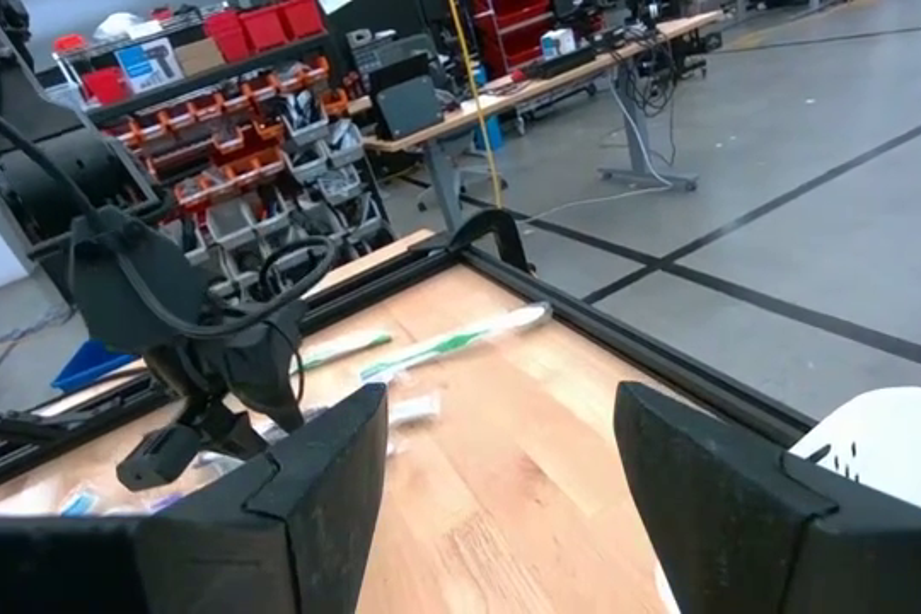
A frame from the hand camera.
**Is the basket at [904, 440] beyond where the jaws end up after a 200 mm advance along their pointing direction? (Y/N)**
N.

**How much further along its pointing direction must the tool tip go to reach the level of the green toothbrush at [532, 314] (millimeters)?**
379 mm.

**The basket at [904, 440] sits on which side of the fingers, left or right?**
Right.

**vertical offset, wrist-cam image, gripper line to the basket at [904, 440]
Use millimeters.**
76 mm down.

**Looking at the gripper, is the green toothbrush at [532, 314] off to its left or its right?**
Right.

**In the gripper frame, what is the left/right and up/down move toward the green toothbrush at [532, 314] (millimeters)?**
69 mm right, 127 mm down.

